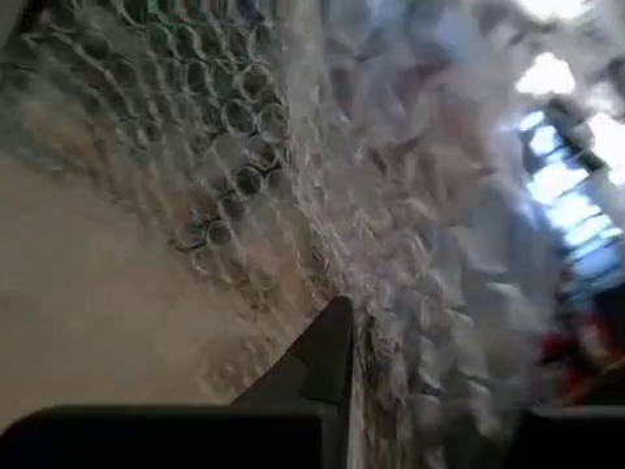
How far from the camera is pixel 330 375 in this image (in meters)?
0.06

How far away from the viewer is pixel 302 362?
0.07 meters

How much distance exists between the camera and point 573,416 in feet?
0.11

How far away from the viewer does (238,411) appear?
0.110 ft

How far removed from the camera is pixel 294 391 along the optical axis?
5.7 cm

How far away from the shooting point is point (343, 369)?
6.4 cm
